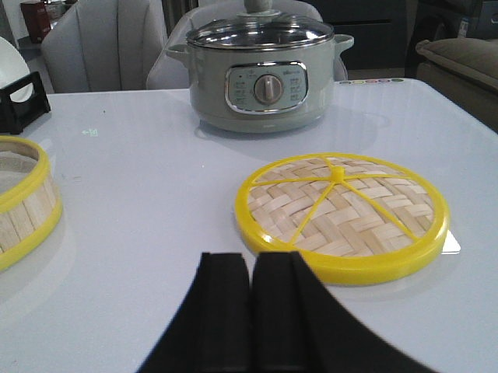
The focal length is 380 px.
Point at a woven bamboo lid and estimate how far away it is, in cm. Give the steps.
Pixel: (366, 221)
Edge pixels: (234, 210), (447, 226)
Size in pixels = √((447 - 234)² + (226 - 210)²) = 214 px
Real size ≈ 20.6 cm
Distance = focal length · real size / size in pixels = 380 · 20.6 / 214 = 36.6 cm
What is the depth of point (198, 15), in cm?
97.2
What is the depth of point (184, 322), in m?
0.08
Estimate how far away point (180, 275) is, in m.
0.35
